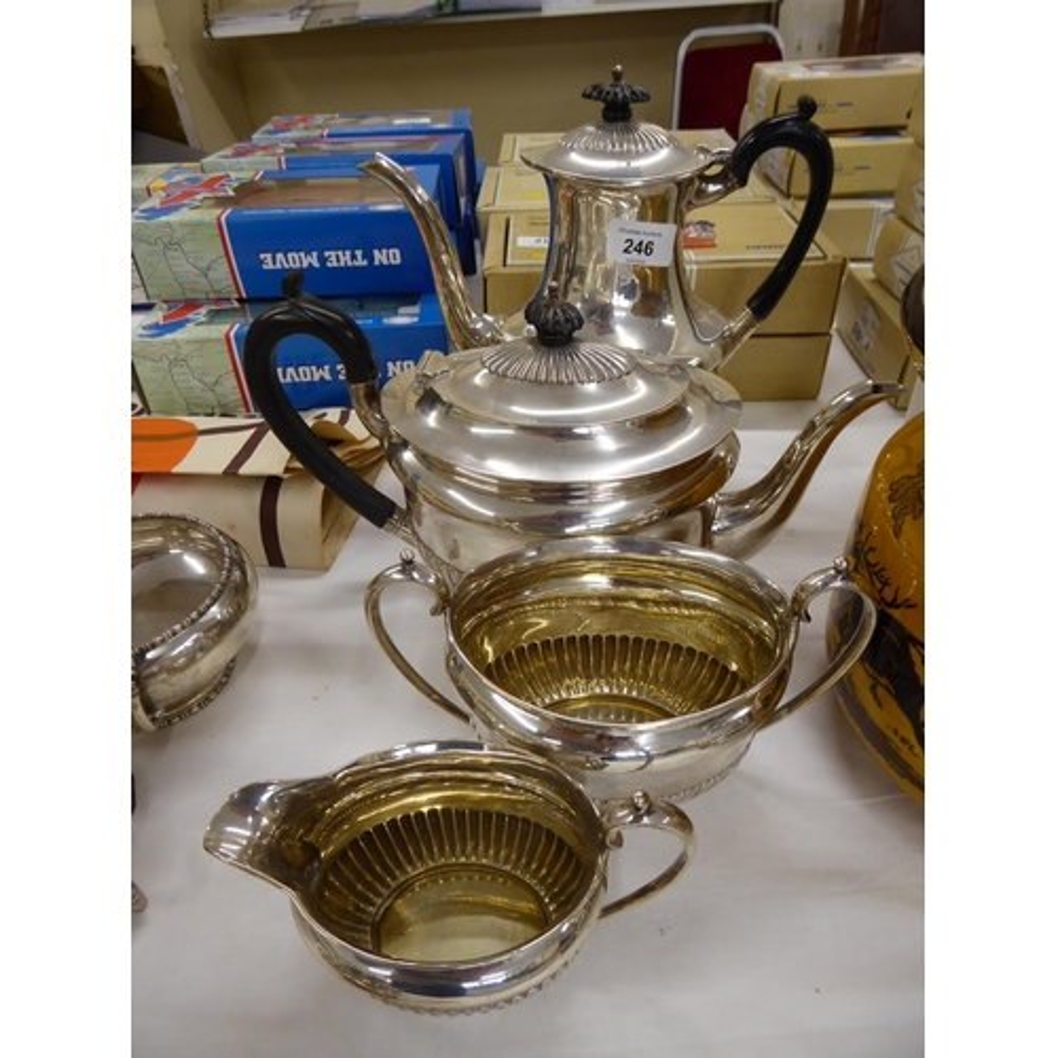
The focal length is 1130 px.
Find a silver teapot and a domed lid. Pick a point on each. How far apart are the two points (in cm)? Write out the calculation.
Silver teapot: pixel (542, 439), depth ≈ 42.8 cm
Domed lid: pixel (559, 407), depth ≈ 43.2 cm
Gap across the image ≈ 1.4 cm
Depth gap = 43.2 − 42.8 = 0.4 cm
Total distance = √(gap across the image² + depth gap²) = √(1.4² + 0.4²) = 1.5 cm
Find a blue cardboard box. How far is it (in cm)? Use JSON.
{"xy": [309, 371], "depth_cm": 65.0}
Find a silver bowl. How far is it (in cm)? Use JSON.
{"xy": [185, 614], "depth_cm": 49.9}
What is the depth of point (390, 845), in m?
0.411
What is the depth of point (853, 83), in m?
0.793
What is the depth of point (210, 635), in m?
0.456
